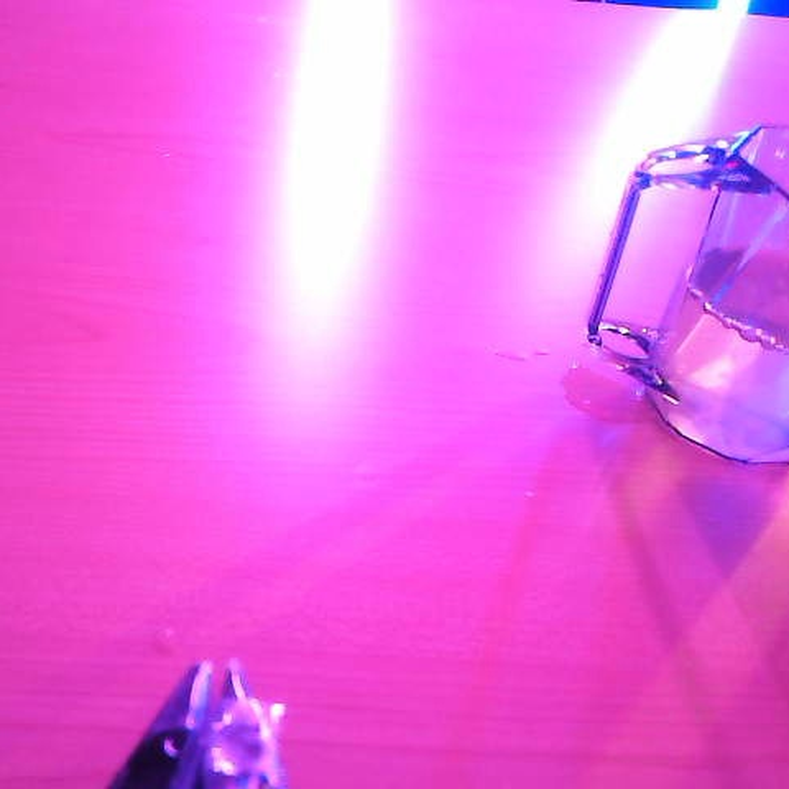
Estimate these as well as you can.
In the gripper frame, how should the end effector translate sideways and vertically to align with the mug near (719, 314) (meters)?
You'd move 0.156 meters to the right and 0.021 meters down.
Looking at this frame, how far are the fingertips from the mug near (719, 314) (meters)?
My estimate: 0.236 meters.
